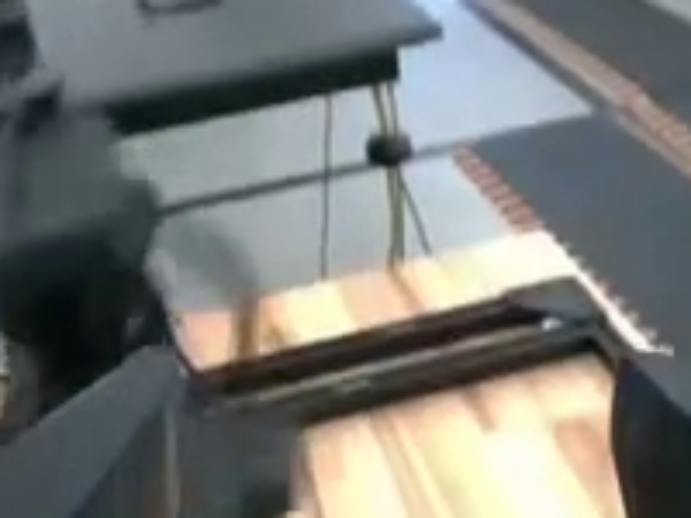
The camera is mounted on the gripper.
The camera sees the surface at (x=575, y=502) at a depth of 72.2 centimeters.
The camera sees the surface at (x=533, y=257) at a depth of 96.7 centimeters.
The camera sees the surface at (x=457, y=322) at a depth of 88.1 centimeters.
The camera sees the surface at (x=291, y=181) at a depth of 294.6 centimeters.
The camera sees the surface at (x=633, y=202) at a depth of 272.7 centimeters.
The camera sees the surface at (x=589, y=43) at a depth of 363.8 centimeters.
